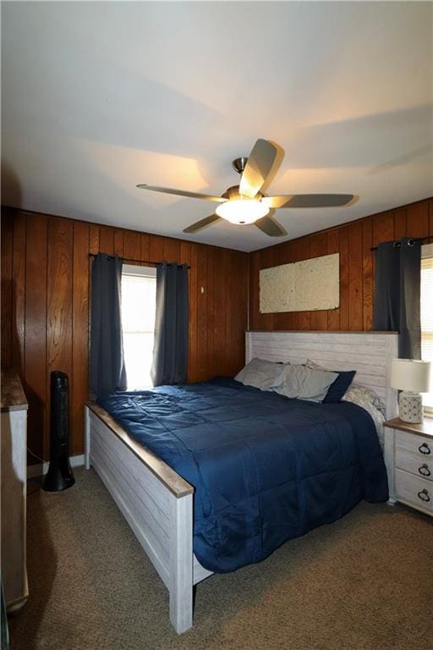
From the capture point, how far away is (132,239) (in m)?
3.53

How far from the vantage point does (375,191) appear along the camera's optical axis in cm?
251

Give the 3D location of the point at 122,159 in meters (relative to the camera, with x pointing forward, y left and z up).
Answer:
(2.02, 0.62, 1.09)

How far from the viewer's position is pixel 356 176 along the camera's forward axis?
7.39ft

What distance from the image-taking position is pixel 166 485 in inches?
58.4

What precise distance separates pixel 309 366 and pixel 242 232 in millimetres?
1696

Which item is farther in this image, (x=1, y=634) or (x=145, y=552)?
(x=145, y=552)

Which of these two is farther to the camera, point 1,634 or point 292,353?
point 292,353

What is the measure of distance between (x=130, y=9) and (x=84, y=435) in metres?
3.20

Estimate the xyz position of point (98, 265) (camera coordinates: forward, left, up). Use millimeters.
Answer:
(3256, 1257, 635)

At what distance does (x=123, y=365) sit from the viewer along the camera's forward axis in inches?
133

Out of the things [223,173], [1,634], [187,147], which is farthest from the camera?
[223,173]

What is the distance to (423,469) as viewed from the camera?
222cm

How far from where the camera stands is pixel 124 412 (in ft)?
7.98

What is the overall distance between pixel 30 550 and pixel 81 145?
255 cm

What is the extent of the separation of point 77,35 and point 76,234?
88.0 inches

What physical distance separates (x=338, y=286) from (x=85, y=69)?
9.44ft

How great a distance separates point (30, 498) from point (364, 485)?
2.67 m

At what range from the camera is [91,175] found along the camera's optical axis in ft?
7.41

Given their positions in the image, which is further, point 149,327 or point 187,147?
point 149,327

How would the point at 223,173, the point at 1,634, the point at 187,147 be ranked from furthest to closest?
the point at 223,173, the point at 187,147, the point at 1,634

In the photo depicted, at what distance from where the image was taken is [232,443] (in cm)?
178

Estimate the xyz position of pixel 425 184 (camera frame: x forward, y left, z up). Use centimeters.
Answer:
(238, -163, 109)
